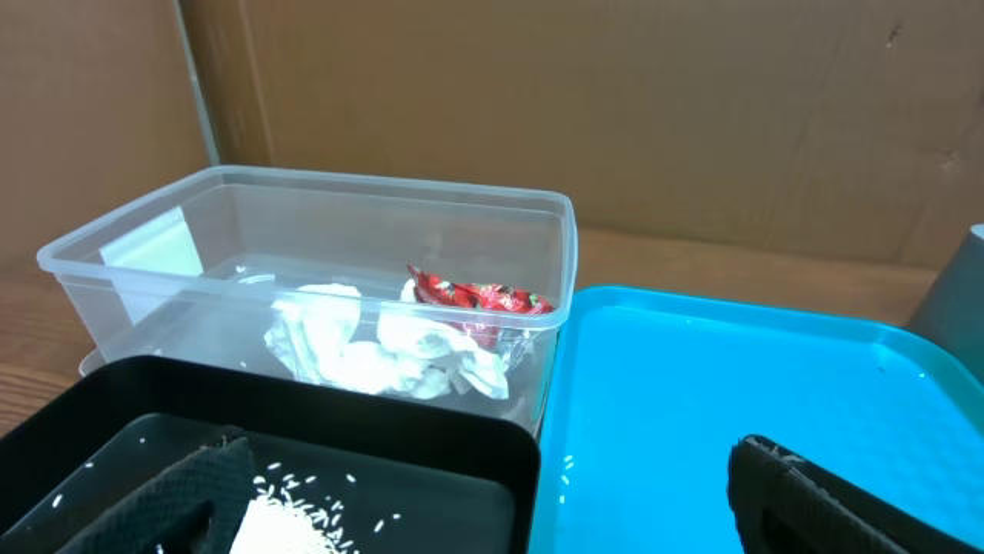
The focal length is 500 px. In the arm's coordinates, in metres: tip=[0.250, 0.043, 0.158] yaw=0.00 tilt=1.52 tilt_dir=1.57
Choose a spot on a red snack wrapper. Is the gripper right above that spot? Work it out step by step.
Red snack wrapper: at (480, 296)
Where the gripper would land: below the picture
Offset right in the picture ≈ -0.004 m
Offset up in the picture ≈ 0.227 m
Picture right, in the arm's axes = (cos(yaw), sin(yaw)) = (cos(0.00), sin(0.00)) = (1.000, 0.000)
Picture up, in the arm's axes = (-sin(yaw), cos(yaw)) = (0.000, 1.000)
Move = offset right * picture right + offset up * picture up = -0.004 * (1.000, 0.000) + 0.227 * (0.000, 1.000) = (-0.004, 0.227) m
Goal = tip + move = (0.250, 0.043) + (-0.004, 0.227) = (0.246, 0.270) m
Distance to move = sqrt((-0.004)^2 + 0.227^2) = 0.227 m
Lined up (within 0.02 m)? 0.227 >= 0.02, so no
